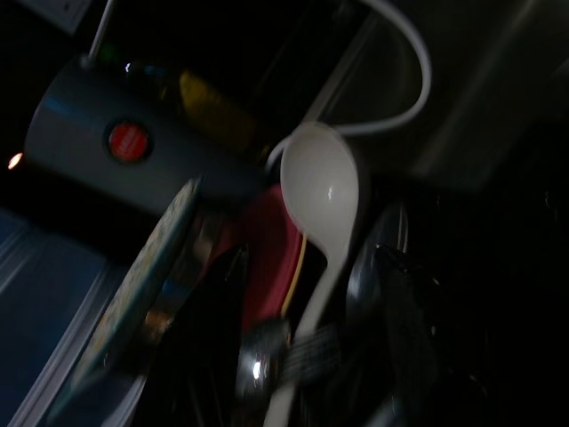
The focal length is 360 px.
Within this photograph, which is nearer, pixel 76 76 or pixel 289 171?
pixel 289 171

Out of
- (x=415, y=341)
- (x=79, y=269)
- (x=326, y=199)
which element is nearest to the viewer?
(x=415, y=341)

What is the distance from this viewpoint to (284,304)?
236mm

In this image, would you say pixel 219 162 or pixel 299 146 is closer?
pixel 299 146

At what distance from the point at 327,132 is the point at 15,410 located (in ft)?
1.502

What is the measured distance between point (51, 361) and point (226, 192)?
272 mm

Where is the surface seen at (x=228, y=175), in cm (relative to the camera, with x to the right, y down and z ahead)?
(-6.5, -4.7, 41.5)

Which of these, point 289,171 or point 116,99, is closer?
point 289,171

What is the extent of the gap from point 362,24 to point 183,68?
27.4 cm

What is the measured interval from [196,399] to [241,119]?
1.688 ft

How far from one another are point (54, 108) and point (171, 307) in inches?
9.30

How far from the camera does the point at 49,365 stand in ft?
1.274

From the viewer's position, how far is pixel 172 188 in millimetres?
390

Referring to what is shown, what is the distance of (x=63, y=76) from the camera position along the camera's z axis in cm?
34.2

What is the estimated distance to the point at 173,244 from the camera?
249 mm

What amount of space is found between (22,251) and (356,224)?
1.368 feet

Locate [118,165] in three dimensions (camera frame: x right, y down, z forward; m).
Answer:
(-0.172, -0.053, 0.366)

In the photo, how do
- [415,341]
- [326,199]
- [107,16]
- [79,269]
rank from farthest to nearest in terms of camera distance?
[79,269] > [107,16] > [326,199] > [415,341]

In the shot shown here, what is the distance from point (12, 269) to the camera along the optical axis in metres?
0.399

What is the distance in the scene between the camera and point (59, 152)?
0.354m

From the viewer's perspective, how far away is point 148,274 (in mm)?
237

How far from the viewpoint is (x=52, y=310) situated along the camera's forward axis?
40.8 cm

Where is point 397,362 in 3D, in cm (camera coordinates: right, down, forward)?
(2.7, 3.5, 8.2)
